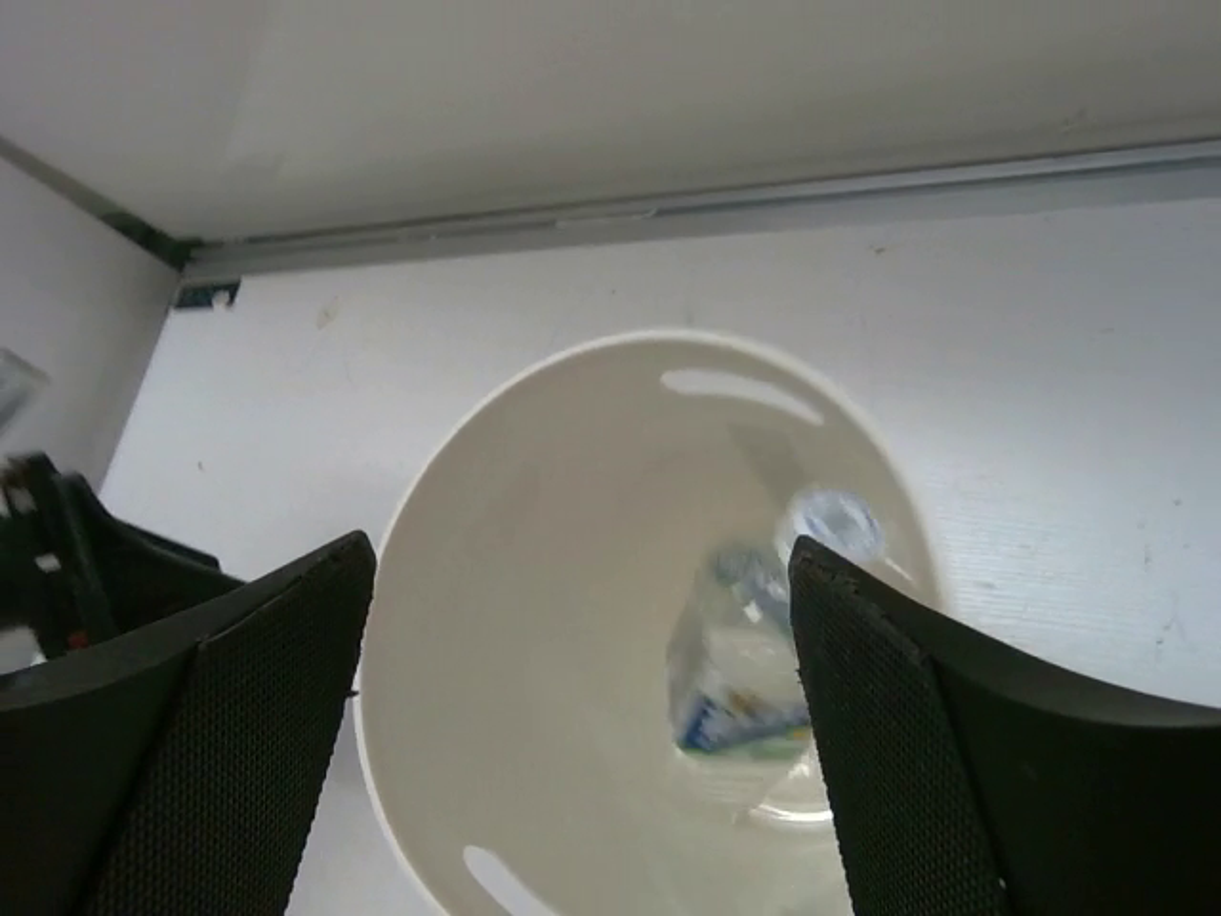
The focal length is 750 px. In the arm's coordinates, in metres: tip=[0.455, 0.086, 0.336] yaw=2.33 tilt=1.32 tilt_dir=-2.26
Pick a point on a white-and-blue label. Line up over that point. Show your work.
White-and-blue label: pixel (743, 666)
Going straight down, the gripper lands at: (851, 703)
Error right in the image ≈ -0.021 m
Error up in the image ≈ 0.003 m
Image right, in the arm's axes = (cos(yaw), sin(yaw)) = (cos(2.33), sin(2.33)) = (-0.688, 0.725)
Image up, in the arm's axes = (-sin(yaw), cos(yaw)) = (-0.725, -0.688)
Move = error right × image right + error up × image up = -0.021 × (-0.688, 0.725) + 0.003 × (-0.725, -0.688) = (0.012, -0.017) m
Target = tip + move = (0.455, 0.086) + (0.012, -0.017) = (0.467, 0.069) m
Distance to move = √(0.012² + (-0.017)²) = 0.021 m
Lined up already (within 0.02 m)? 0.021 ≥ 0.02, so no
